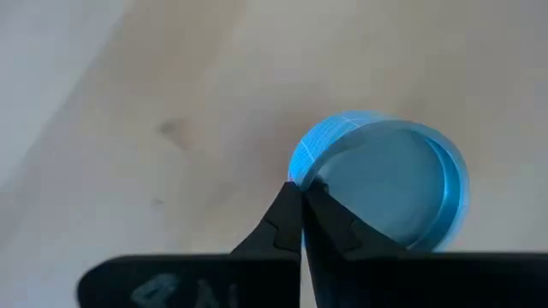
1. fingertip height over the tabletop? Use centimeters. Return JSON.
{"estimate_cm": 4}
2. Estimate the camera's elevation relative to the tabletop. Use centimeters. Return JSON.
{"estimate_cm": 15}
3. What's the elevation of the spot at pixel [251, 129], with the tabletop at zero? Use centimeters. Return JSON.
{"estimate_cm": 0}
